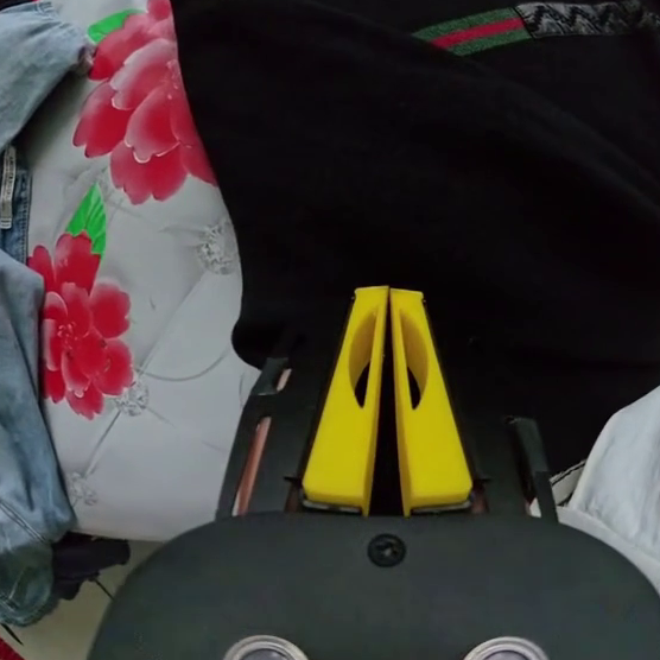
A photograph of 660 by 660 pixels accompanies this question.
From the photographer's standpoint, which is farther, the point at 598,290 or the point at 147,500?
the point at 147,500

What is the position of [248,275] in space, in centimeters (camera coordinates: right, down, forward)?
(-4.5, -2.8, 17.9)

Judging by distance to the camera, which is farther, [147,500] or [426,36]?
[147,500]

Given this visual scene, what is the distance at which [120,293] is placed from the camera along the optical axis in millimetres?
200

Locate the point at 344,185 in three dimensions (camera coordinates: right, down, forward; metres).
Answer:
(0.006, -0.073, 0.160)

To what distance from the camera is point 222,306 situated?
0.194 m

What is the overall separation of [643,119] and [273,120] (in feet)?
0.858

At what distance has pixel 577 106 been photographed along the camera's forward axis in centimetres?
14.5

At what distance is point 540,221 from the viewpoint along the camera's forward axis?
156mm

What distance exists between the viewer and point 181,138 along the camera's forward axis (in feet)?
0.594

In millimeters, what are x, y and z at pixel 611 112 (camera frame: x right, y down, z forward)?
(189, -149, 142)

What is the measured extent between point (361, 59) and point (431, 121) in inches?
2.18

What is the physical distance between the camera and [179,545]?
53 millimetres

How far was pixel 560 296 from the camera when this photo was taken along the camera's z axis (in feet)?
0.525

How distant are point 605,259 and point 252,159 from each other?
21.7 centimetres

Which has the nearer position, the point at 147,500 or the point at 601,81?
the point at 601,81

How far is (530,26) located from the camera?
0.140 meters

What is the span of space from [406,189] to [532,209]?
74 mm

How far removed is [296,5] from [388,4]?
6.1 cm

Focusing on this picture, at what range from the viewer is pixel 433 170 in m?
0.156

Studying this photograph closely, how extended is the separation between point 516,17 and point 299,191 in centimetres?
20.2
